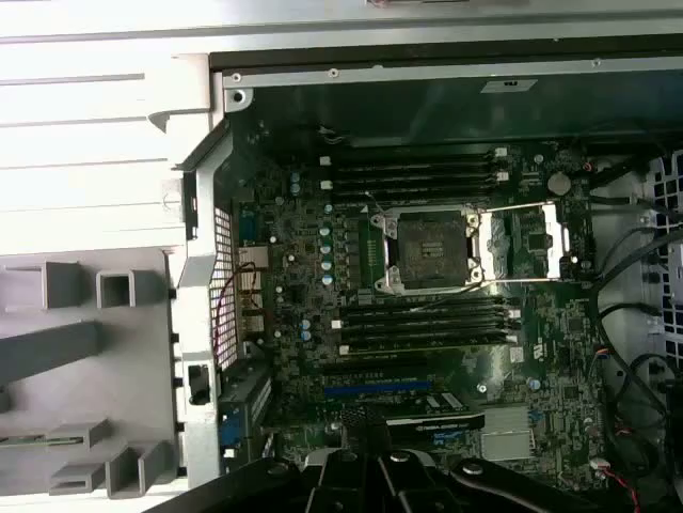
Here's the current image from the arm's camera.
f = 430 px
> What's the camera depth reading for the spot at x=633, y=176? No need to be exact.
Around 15 inches.
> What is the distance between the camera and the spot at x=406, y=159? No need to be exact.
I'd estimate 14 inches.
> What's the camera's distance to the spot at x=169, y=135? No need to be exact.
That's 9 inches.
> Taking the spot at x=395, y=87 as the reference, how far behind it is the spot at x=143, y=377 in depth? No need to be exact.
Approximately 6 inches.
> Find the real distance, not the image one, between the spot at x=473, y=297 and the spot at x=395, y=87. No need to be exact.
8 inches or so.
